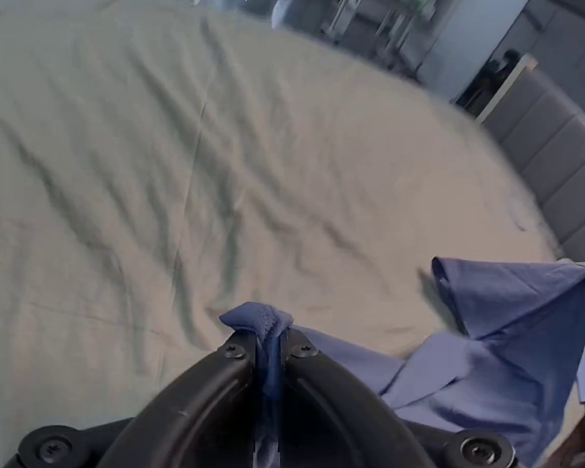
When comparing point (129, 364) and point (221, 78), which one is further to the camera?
point (221, 78)

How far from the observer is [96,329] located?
0.177 m

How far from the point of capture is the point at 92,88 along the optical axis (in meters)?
0.291

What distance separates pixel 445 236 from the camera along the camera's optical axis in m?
0.444

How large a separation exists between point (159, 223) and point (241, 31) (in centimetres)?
58.8

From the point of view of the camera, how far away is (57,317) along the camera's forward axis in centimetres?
16.6

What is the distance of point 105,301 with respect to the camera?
0.191m

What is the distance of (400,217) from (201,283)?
0.300 metres

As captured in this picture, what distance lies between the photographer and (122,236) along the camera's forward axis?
22.3 cm

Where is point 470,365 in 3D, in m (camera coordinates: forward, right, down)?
(0.298, 0.218, 0.164)

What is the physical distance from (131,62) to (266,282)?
391mm

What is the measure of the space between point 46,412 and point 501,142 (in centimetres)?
138.4

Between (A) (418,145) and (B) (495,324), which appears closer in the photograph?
(B) (495,324)

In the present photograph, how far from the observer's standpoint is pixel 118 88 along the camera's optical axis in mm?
312

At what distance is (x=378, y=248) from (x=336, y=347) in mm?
155

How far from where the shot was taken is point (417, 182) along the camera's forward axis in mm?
497

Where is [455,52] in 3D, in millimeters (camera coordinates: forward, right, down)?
(2407, 1787, -1849)

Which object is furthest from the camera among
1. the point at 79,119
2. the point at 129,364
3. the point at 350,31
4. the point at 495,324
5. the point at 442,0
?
the point at 350,31

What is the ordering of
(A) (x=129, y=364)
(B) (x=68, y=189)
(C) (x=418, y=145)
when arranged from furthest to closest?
1. (C) (x=418, y=145)
2. (B) (x=68, y=189)
3. (A) (x=129, y=364)

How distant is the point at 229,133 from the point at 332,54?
598 mm

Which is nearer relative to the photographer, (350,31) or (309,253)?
(309,253)

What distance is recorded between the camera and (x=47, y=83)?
26.1cm

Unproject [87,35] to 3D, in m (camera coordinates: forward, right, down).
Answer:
(0.352, -0.363, -0.350)
